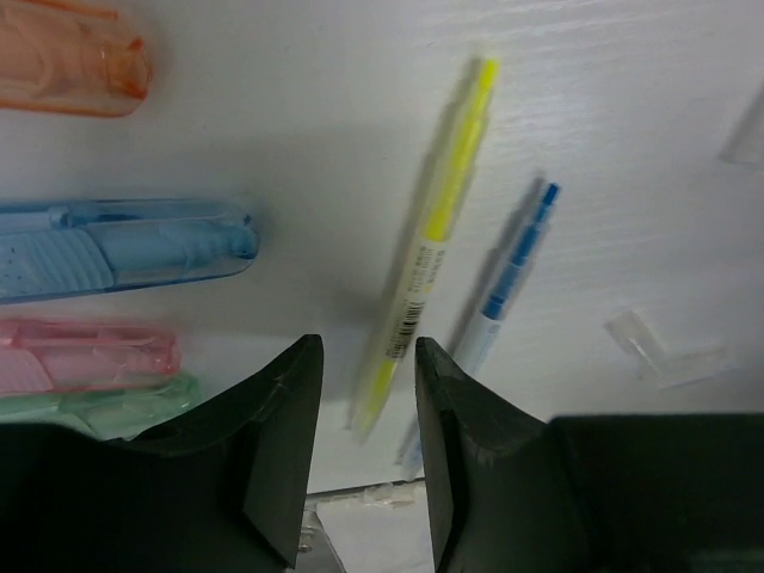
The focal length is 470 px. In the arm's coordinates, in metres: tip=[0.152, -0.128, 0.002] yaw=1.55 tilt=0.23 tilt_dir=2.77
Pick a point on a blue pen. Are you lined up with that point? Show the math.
Blue pen: pixel (475, 343)
Where the gripper would land: (366, 332)
Offset right in the picture ≈ 0.036 m
Offset up in the picture ≈ -0.004 m
Picture right, in the arm's axes = (cos(yaw), sin(yaw)) = (cos(1.55), sin(1.55)) = (0.021, 1.000)
Picture up, in the arm's axes = (-sin(yaw), cos(yaw)) = (-1.000, 0.021)
Move = offset right * picture right + offset up * picture up = 0.036 * (0.021, 1.000) + (-0.004) * (-1.000, 0.021) = (0.005, 0.036) m
Target = tip + move = (0.152, -0.128) + (0.005, 0.036) = (0.157, -0.092) m
Distance to move = sqrt(0.005^2 + 0.036^2) = 0.036 m
Lined up (within 0.02 m)? 0.036 >= 0.02, so no
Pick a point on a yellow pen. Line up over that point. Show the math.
Yellow pen: pixel (455, 166)
Where the gripper would land: (366, 332)
Offset right in the picture ≈ 0.024 m
Offset up in the picture ≈ 0.058 m
Picture right, in the arm's axes = (cos(yaw), sin(yaw)) = (cos(1.55), sin(1.55)) = (0.021, 1.000)
Picture up, in the arm's axes = (-sin(yaw), cos(yaw)) = (-1.000, 0.021)
Move = offset right * picture right + offset up * picture up = 0.024 * (0.021, 1.000) + 0.058 * (-1.000, 0.021) = (-0.057, 0.025) m
Target = tip + move = (0.152, -0.128) + (-0.057, 0.025) = (0.095, -0.103) m
Distance to move = sqrt((-0.057)^2 + 0.025^2) = 0.062 m
Lined up to begin with (within 0.02 m)? 0.062 >= 0.02, so no
